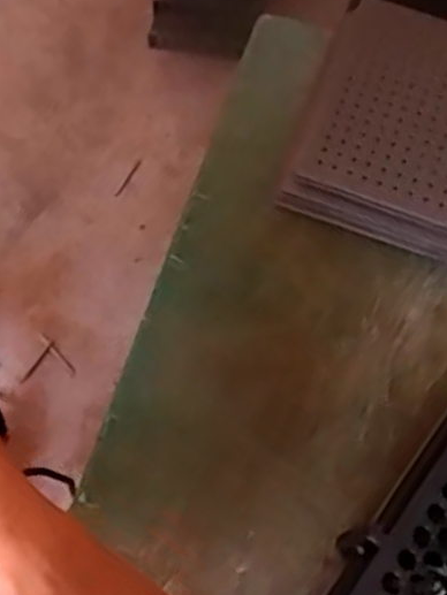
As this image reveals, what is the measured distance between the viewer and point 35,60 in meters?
1.168

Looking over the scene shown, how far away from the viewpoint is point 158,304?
0.472m

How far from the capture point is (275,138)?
1.660 feet

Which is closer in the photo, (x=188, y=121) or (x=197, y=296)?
(x=197, y=296)

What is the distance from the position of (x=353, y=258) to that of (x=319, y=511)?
0.457ft

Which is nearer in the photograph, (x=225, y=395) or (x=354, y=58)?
(x=225, y=395)

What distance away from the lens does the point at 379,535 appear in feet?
1.245

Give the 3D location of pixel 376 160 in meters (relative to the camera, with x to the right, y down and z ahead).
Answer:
(0.085, -0.077, 0.485)

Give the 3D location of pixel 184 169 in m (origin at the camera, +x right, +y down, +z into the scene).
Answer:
(-0.053, -0.175, 1.154)

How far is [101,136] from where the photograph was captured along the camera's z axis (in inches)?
45.16

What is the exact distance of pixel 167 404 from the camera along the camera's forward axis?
45.2 cm

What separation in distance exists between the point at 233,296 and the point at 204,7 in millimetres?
751

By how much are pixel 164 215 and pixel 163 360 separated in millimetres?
687

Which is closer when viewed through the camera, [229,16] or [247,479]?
[247,479]

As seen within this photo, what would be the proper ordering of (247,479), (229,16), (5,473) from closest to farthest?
1. (5,473)
2. (247,479)
3. (229,16)

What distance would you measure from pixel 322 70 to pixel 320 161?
7.2cm

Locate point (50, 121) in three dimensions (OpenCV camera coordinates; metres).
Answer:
(-0.239, -0.243, 1.146)

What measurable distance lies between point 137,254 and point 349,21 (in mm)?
606

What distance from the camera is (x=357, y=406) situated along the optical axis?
466mm

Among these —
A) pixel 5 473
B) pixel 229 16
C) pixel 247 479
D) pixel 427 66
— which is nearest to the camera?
pixel 5 473

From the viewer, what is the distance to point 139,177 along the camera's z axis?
44.79 inches

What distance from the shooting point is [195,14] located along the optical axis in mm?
1130

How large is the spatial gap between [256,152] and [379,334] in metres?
0.126
